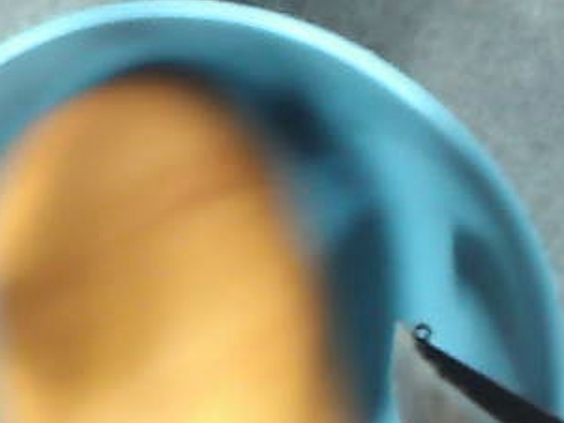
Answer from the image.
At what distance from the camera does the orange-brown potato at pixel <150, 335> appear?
around 13.2 cm
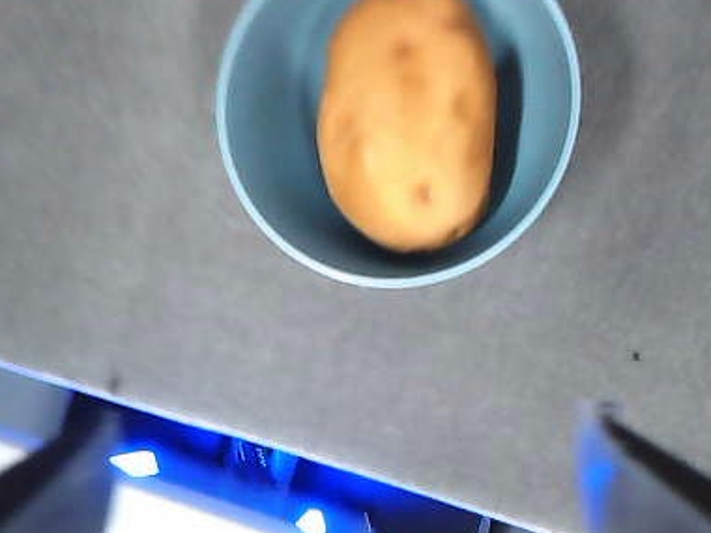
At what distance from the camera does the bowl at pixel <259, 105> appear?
around 30.3 cm
